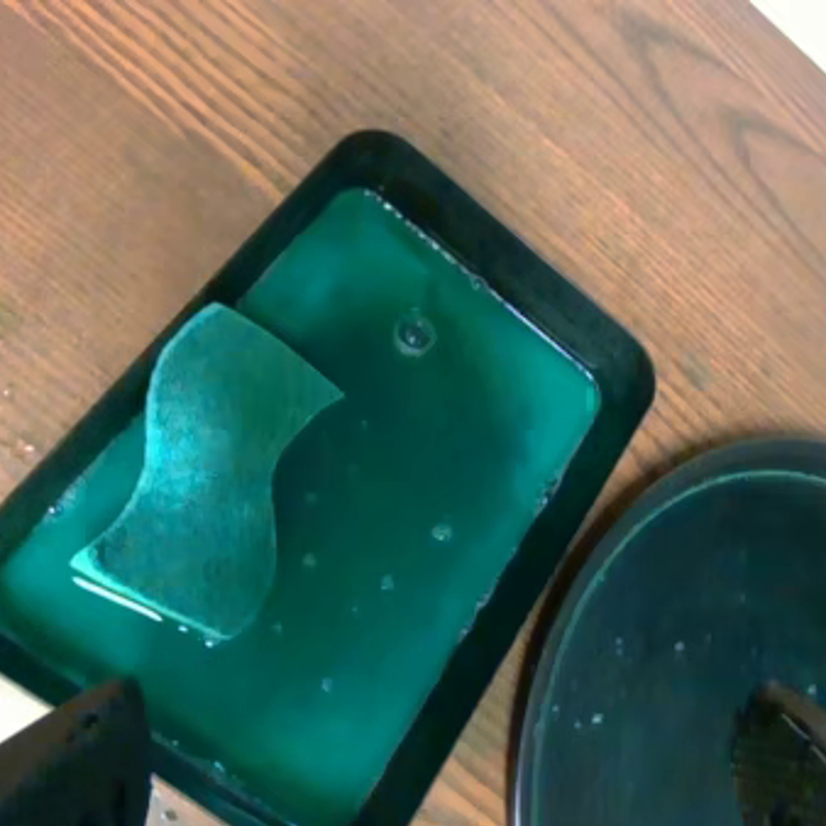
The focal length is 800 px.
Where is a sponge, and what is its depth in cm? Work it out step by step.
Pixel: (179, 558)
Edges: (157, 608), (273, 336)
Span in the image = √((273 − 157)² + (608 − 336)²) = 296 px
Physical span ≈ 11.4 cm
Distance from the camera = focal length × physical span ÷ span in the image = 800 × 11.4 ÷ 296 = 30.8 cm
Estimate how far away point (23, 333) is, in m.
0.318
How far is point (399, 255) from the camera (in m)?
0.384
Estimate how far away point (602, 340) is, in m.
0.386
